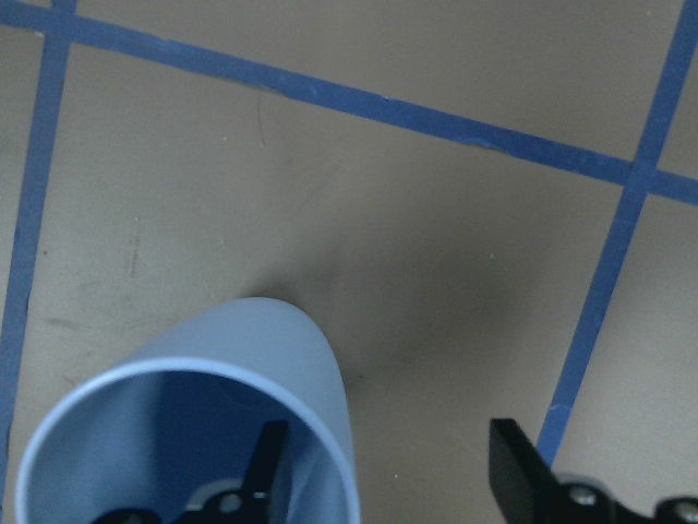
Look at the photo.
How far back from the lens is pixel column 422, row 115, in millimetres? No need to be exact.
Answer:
about 196 mm
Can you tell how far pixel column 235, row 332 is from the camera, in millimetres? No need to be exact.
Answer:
about 133 mm
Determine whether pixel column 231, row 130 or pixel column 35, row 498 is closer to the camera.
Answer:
pixel column 35, row 498
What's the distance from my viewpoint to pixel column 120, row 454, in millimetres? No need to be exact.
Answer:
about 145 mm
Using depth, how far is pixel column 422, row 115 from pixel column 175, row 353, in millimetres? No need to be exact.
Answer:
about 131 mm
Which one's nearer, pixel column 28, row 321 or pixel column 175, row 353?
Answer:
pixel column 175, row 353
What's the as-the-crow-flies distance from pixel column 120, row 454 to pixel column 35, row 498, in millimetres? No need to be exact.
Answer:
about 31 mm
